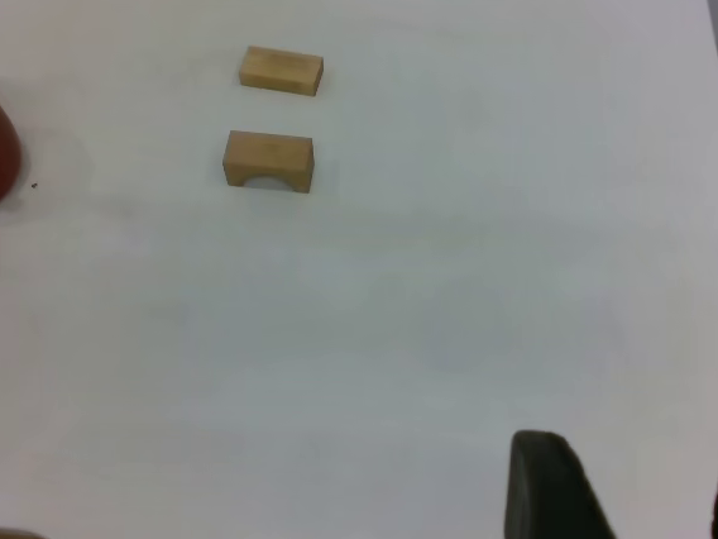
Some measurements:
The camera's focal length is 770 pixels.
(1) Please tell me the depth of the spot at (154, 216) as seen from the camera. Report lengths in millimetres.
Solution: 546 mm.
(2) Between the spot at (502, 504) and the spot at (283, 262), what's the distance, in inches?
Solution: 8.3 in.
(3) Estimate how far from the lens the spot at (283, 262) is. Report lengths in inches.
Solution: 20.9 in.
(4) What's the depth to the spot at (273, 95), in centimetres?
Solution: 60.1 cm.
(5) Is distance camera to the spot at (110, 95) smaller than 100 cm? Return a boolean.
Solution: True
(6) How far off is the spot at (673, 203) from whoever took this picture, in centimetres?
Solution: 56.1 cm.
